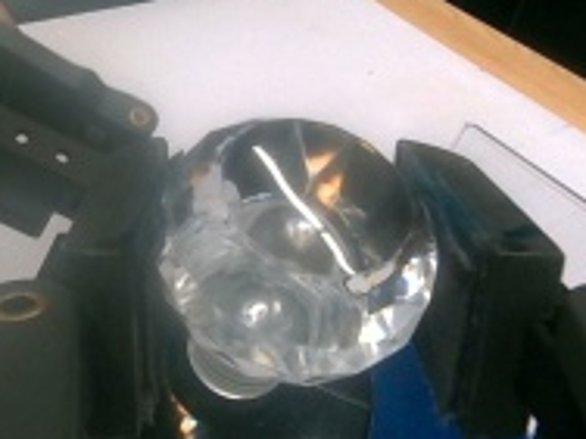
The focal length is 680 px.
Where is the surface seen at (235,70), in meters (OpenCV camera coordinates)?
(-0.041, -0.105, 0.466)

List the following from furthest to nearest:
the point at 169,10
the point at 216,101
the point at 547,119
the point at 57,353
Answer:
the point at 169,10 > the point at 547,119 > the point at 216,101 > the point at 57,353

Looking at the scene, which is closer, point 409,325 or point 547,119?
point 409,325

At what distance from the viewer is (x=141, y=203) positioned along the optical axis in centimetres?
8.5

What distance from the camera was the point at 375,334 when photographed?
0.086 meters

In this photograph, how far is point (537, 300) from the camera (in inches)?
3.17

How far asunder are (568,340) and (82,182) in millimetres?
112

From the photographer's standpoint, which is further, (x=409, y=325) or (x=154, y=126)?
(x=154, y=126)

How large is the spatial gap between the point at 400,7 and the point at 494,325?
578mm

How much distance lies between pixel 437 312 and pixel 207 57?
41.5 cm

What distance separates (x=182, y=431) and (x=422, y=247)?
0.049 metres

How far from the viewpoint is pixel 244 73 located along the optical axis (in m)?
0.465

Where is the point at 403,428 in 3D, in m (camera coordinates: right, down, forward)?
(0.040, 0.077, 0.262)

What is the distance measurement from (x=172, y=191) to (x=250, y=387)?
0.116ft

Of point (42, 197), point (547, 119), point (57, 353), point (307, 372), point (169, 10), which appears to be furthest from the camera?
point (169, 10)

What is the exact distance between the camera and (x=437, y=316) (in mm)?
90

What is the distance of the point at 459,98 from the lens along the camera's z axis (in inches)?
18.75

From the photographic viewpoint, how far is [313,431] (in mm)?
117

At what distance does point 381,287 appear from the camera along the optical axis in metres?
0.087

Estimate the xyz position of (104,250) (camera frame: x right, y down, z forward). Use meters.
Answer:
(-0.021, 0.003, 0.075)

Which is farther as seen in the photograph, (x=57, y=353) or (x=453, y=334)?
(x=453, y=334)

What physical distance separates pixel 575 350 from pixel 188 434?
0.205 ft

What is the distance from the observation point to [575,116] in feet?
1.664
